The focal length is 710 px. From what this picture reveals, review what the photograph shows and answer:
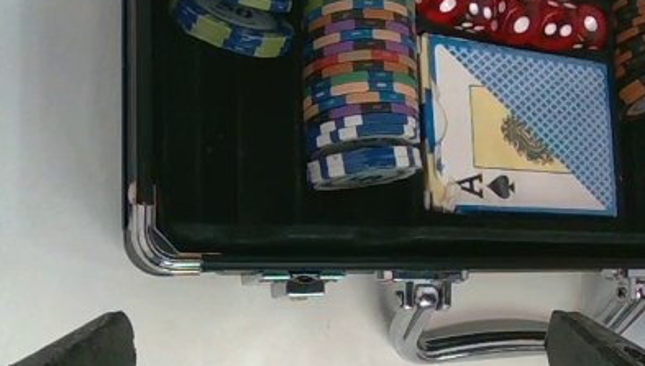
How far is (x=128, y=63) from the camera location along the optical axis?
8.72 inches

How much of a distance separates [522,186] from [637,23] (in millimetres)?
93

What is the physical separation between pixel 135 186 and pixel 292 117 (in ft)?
0.199

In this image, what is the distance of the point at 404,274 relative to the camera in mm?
238

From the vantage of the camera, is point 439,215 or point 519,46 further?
point 519,46

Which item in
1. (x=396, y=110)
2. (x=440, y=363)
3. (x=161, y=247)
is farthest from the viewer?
(x=440, y=363)

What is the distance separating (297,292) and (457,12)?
12.1 cm

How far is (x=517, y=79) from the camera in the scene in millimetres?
272

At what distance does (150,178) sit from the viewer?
0.207 meters

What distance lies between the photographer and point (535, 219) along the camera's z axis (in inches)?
10.52

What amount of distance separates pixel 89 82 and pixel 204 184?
0.163ft

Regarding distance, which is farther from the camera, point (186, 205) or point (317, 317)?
point (317, 317)

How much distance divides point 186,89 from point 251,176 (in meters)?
0.036

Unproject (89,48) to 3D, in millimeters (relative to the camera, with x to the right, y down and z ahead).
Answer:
(-77, -44, 239)

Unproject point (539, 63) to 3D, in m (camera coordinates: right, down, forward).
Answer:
(0.085, -0.047, 0.278)

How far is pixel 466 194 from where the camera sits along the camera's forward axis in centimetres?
25.6

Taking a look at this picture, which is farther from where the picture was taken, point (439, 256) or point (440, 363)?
point (440, 363)

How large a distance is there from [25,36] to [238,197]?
84mm

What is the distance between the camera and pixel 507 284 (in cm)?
29.1

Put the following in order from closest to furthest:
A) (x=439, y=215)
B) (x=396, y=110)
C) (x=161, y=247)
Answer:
1. (x=161, y=247)
2. (x=396, y=110)
3. (x=439, y=215)

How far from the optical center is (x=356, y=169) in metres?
0.223

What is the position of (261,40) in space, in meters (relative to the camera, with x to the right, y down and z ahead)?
(-0.018, -0.043, 0.222)

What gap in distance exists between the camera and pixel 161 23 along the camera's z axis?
0.223 meters
